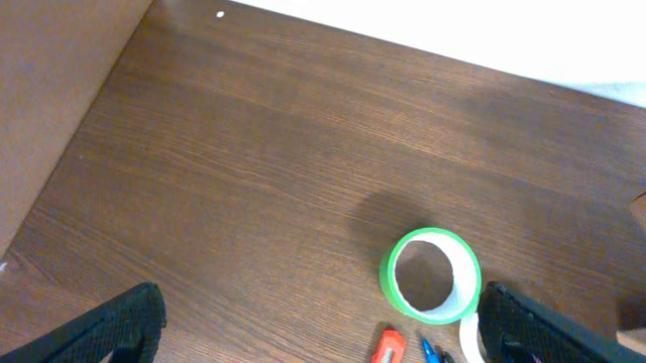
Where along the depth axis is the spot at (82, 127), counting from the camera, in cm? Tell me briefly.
Looks like 41.8 centimeters.
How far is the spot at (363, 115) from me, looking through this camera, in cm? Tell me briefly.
Close to 42.2 centimeters.
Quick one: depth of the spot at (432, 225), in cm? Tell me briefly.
Depth: 37.9 centimeters.
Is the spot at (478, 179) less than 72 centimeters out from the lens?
yes
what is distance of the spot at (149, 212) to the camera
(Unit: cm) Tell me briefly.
Roughly 38.4 centimeters from the viewpoint.
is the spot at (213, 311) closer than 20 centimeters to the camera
no
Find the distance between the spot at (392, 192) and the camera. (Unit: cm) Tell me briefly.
About 39.1 centimeters from the camera.
